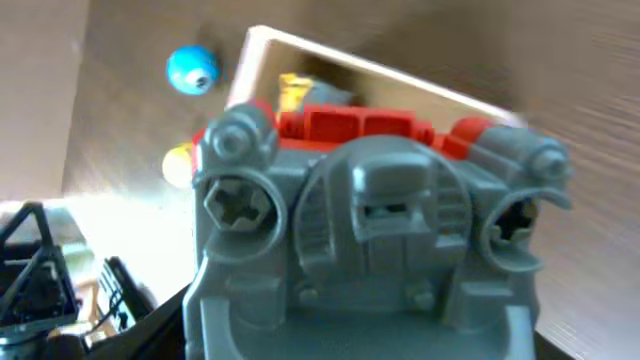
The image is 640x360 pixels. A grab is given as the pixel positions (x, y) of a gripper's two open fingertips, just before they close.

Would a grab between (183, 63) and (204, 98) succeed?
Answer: Yes

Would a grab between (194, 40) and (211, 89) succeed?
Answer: Yes

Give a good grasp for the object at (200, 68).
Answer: [[193, 99], [201, 43]]

